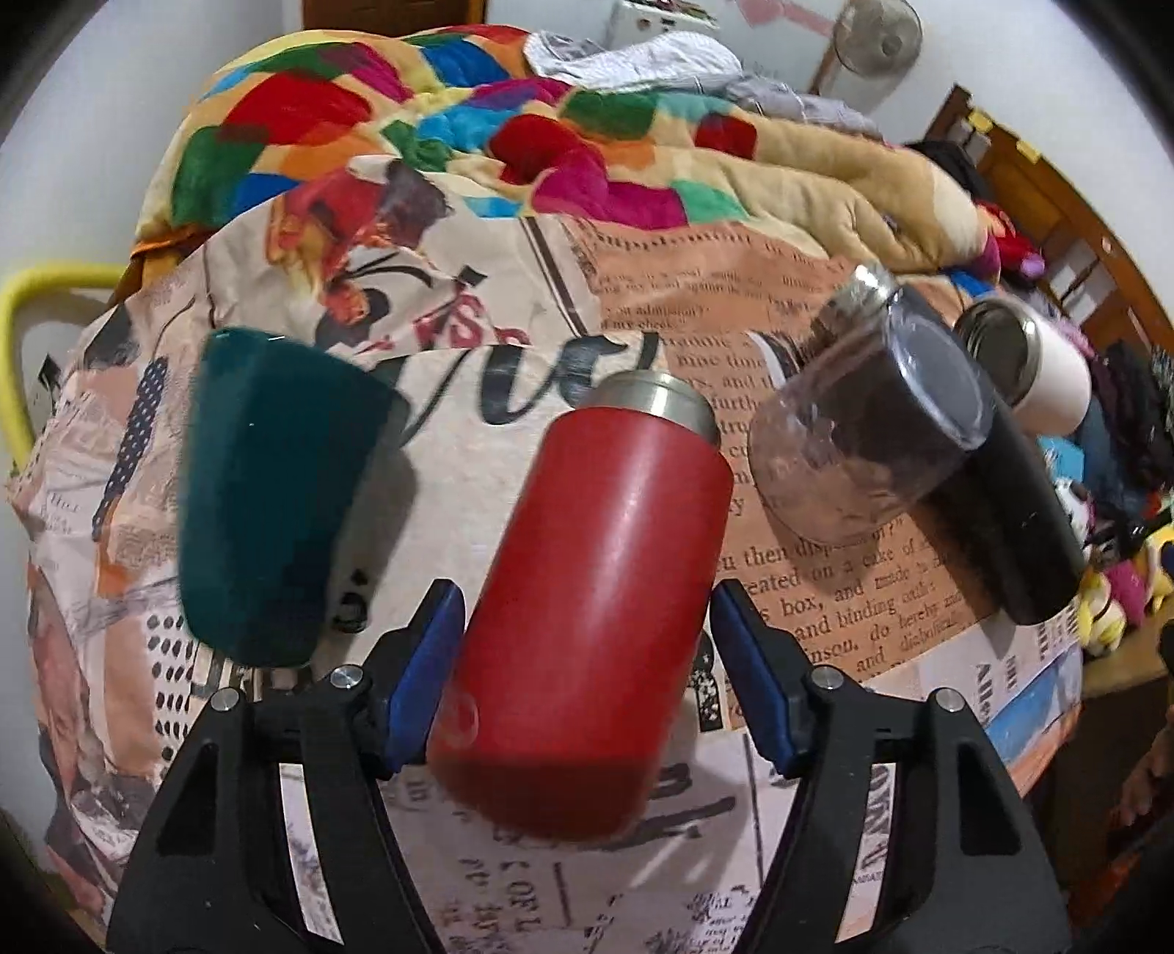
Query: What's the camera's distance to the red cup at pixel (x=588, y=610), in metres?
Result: It's roughly 0.097 metres from the lens.
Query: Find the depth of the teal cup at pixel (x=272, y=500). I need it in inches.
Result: I'd estimate 3.6 inches.
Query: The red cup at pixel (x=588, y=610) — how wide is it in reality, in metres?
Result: Close to 0.055 metres.
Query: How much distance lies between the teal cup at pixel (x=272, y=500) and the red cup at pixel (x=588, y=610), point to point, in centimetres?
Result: My estimate is 8.1 centimetres.
